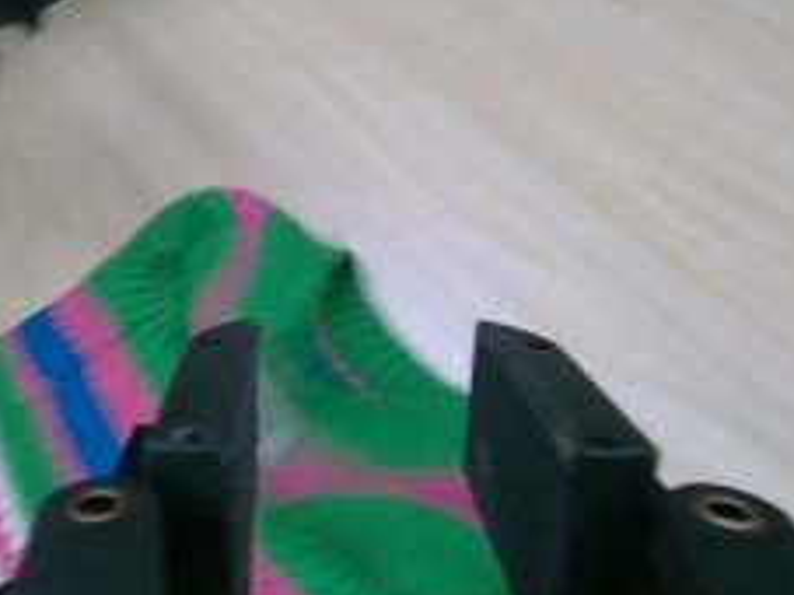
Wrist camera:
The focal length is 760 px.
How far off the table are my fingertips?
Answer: Approx. 0.104 m.
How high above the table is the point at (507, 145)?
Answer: Approx. 0.000 m.
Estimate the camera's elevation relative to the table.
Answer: Approx. 0.203 m.
